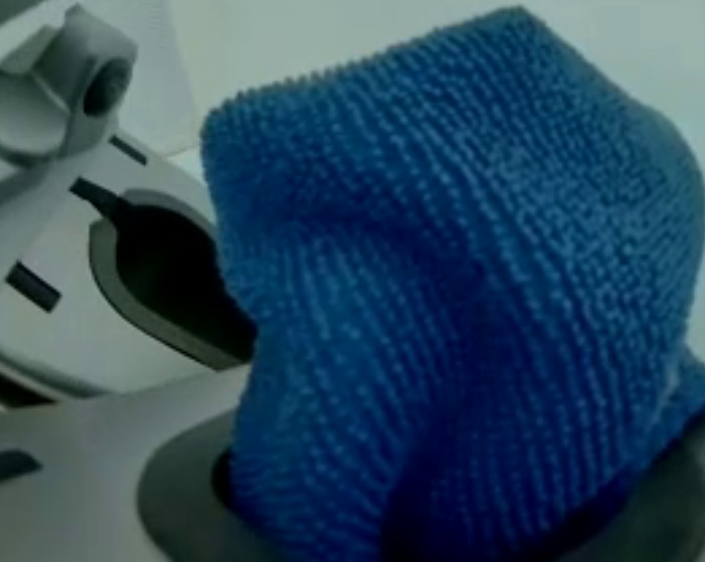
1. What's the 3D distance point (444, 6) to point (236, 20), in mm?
roughly 1016 mm
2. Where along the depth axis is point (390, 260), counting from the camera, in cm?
roughly 6 cm
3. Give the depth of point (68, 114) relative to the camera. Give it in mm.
roughly 90 mm
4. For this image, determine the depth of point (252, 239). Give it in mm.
roughly 67 mm
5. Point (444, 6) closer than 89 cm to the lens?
yes
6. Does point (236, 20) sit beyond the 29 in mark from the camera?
yes
